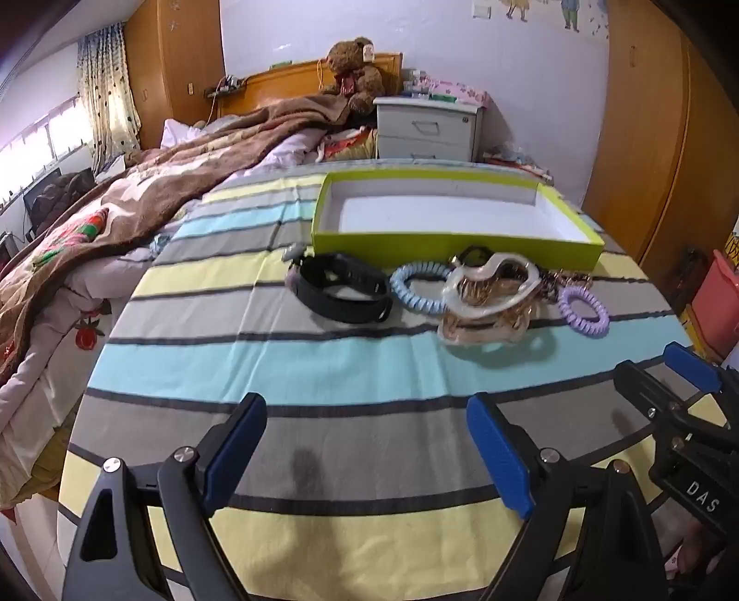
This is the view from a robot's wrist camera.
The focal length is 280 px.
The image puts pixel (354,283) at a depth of 204 millimetres.
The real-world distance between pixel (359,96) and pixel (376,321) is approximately 1171 millimetres.
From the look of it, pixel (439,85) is 959 millimetres from the camera.
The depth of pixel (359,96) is 914 millimetres.
